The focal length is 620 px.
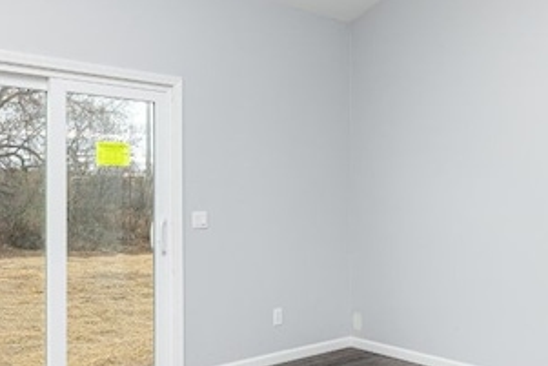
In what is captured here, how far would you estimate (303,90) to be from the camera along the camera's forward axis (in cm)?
509

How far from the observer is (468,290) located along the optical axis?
14.5 ft

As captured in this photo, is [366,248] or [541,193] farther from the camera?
[366,248]

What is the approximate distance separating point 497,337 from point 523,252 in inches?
25.3

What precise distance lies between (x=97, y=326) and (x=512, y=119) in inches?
122

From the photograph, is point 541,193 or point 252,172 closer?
point 541,193

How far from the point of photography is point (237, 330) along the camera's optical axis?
4614 mm

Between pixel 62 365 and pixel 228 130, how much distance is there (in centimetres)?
194

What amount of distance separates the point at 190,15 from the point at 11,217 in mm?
1812

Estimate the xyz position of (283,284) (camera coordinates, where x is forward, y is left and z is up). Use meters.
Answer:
(4.91, -0.08, -0.81)

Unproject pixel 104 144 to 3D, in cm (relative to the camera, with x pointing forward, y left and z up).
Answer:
(414, 110, 25)

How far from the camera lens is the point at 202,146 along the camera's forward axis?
4.47 m

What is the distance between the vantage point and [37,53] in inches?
149

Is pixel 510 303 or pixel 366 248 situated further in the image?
pixel 366 248

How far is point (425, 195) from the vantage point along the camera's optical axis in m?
4.74

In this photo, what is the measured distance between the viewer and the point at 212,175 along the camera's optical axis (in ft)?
14.8

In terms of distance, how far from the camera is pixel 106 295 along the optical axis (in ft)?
13.5

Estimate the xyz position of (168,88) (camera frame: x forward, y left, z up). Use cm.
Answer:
(437, 72, 65)

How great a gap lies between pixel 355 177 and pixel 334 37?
1.22 m

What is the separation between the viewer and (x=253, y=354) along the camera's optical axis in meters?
4.71

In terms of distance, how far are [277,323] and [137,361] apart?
115 centimetres
